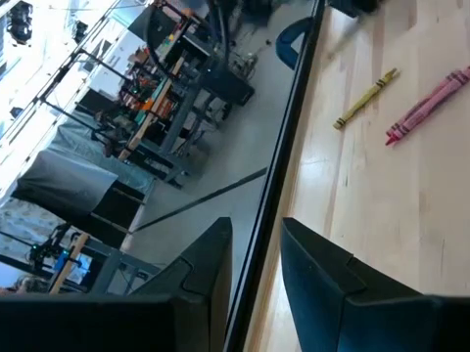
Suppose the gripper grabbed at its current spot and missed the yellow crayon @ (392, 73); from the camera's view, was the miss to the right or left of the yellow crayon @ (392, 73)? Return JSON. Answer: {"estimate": "left"}
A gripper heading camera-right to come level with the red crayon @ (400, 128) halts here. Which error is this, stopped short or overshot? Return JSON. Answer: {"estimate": "stopped short"}
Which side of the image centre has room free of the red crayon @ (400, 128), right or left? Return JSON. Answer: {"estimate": "left"}
